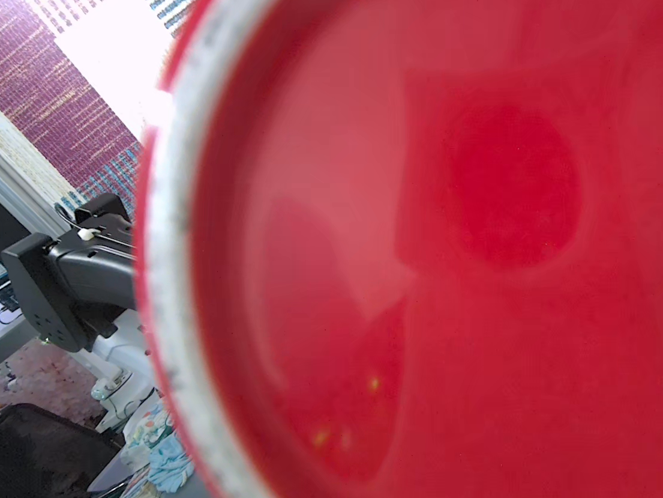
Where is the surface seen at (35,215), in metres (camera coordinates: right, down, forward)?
(-0.451, -0.052, 0.757)

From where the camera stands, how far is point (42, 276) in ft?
1.36

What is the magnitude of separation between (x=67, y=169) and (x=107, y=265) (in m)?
0.45

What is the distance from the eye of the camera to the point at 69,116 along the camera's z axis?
2.332ft

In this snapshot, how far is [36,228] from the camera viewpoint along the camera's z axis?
0.76 meters

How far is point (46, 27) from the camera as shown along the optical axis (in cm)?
66.4

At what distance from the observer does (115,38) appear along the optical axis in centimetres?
65.9

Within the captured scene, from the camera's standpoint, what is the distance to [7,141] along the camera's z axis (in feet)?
2.41

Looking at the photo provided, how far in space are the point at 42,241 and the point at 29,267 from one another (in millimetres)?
23

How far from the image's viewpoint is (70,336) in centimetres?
44.3

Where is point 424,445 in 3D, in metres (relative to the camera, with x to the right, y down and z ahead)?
(0.015, 0.029, 0.063)

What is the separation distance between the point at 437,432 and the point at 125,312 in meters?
0.45

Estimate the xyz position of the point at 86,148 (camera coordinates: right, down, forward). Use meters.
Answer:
(-0.369, -0.150, 0.727)

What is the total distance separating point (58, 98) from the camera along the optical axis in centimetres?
70.2

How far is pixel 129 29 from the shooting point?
2.141 feet
